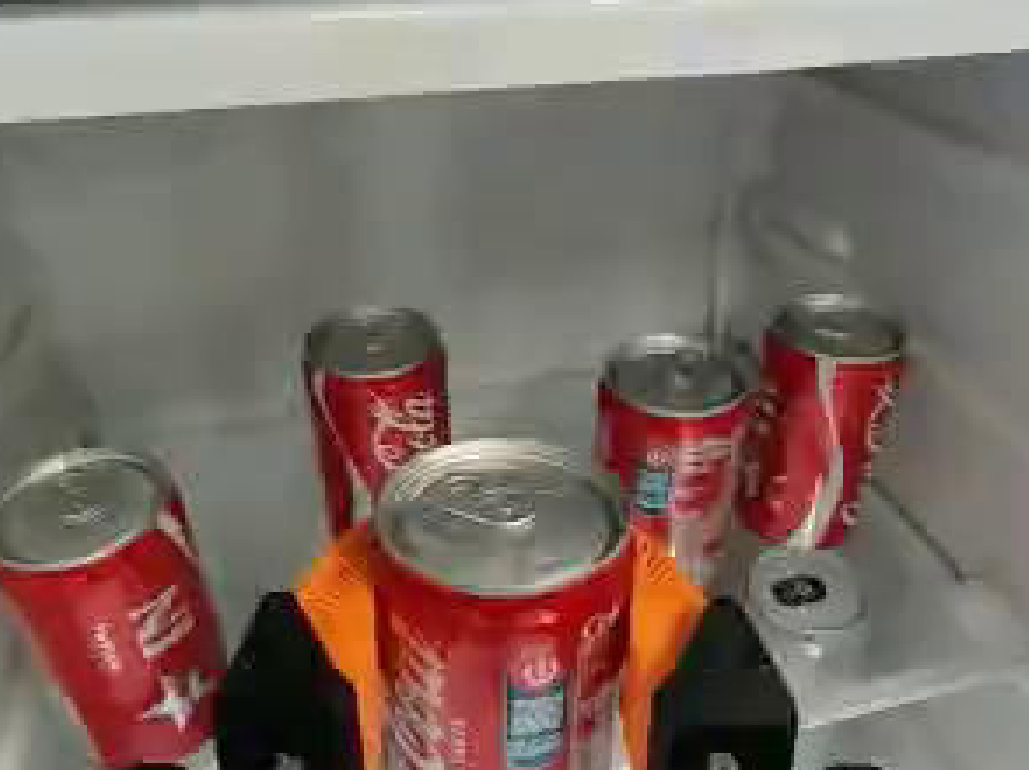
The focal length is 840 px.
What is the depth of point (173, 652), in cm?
27.1
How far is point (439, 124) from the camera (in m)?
0.425
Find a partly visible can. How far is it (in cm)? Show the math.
Position in the image: (670, 390)
Edge pixels: (599, 448), (735, 463)
Size in pixels = sqrt((735 - 599)^2 + (463 - 448)^2) = 137 px
True size ≈ 5.0 cm
Depth = focal length * true size / size in pixels = 840 * 5.0 / 137 = 30.7 cm
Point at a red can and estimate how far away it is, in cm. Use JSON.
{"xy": [834, 362], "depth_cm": 32.1}
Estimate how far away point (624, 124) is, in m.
0.446
